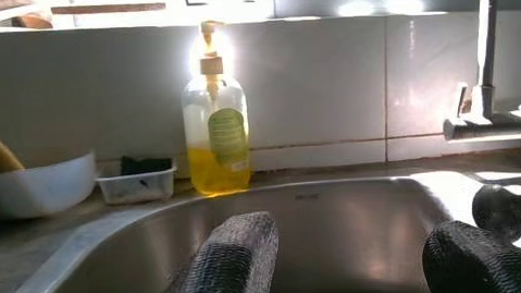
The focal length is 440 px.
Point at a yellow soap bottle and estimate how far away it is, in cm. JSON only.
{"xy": [215, 121], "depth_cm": 47.7}
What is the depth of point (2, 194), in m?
0.42
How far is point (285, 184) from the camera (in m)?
0.53
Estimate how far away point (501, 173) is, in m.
0.53
